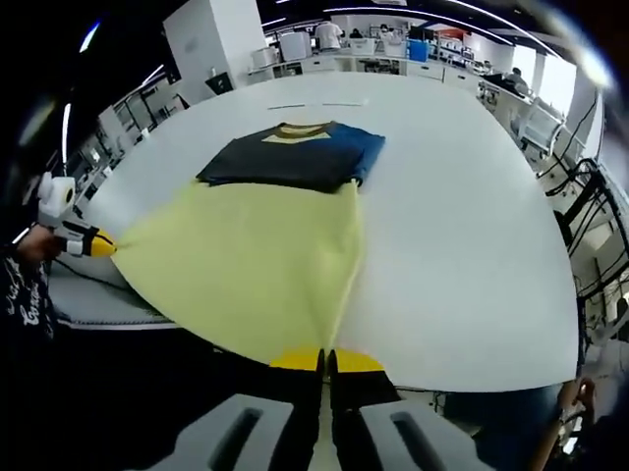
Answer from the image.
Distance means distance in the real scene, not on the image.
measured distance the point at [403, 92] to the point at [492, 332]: 71.7 centimetres
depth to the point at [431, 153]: 29.4 centimetres
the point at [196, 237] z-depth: 23.2 centimetres
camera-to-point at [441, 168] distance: 27.1 centimetres
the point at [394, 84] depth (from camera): 56.8 centimetres
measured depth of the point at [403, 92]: 50.2 centimetres
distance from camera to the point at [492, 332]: 14.3 centimetres
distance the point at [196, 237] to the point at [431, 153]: 38.9 centimetres
